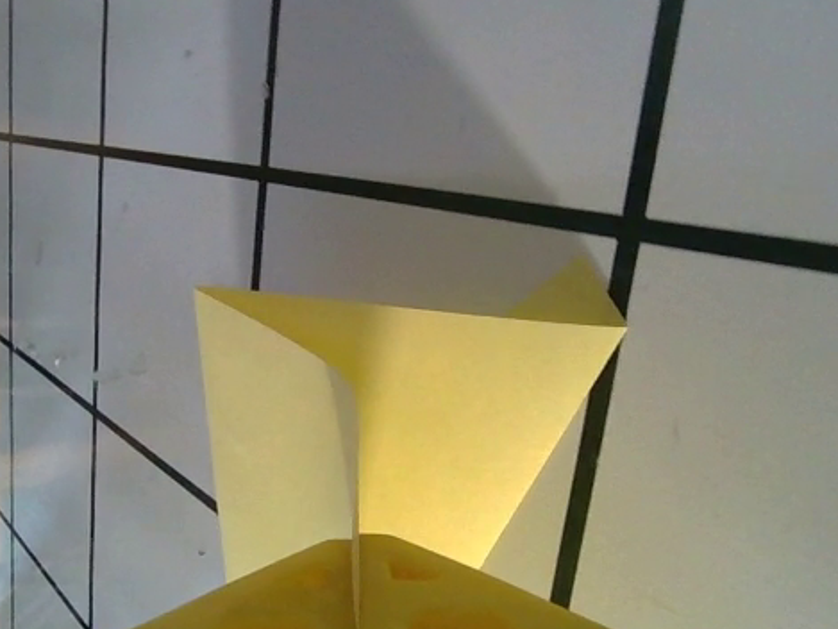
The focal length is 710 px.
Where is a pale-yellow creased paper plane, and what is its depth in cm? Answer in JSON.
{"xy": [363, 417], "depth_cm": 12.2}
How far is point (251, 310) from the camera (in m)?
0.131
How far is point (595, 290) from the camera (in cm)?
11.7
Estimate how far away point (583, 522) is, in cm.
12.2
